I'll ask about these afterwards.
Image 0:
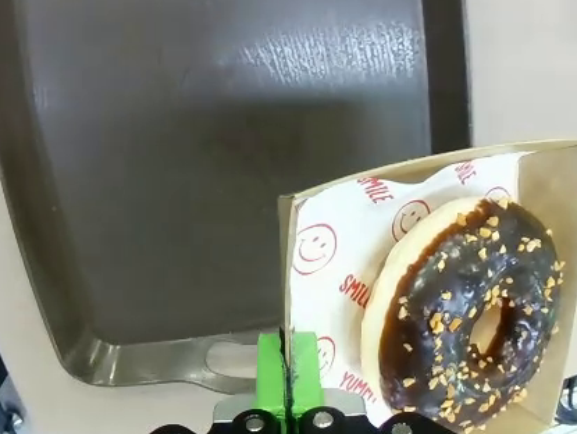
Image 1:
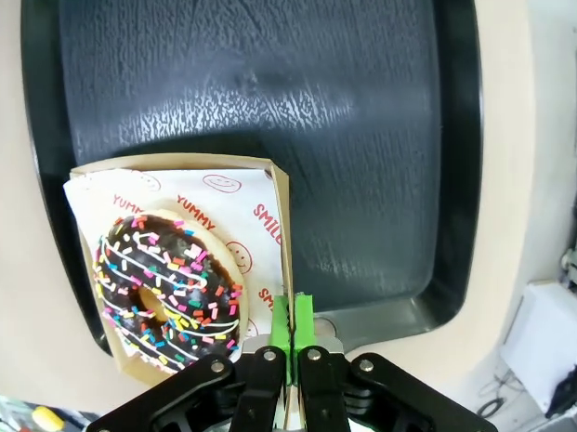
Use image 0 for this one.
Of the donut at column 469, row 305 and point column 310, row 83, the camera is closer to the donut at column 469, row 305.
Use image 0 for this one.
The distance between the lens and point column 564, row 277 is nineteen centimetres.
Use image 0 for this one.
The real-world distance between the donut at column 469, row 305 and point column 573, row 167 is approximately seven centimetres.
